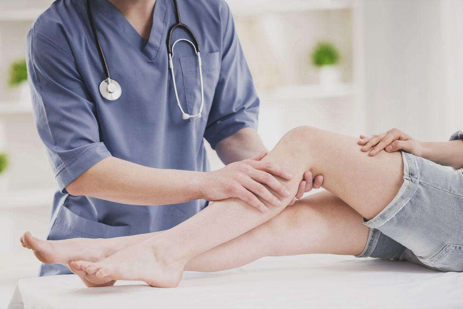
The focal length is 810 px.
how far is the short sleeve of scrub top near (x=62, y=110) from point (x=179, y=141) in real life
(in feet) Number only. Answer: 1.0
Camera distance of the short sleeve of scrub top near (x=62, y=110) (feet)? Number only. Answer: 5.6
How far back from the lens is point (x=154, y=132) (feet)? Number only. Answer: 6.0
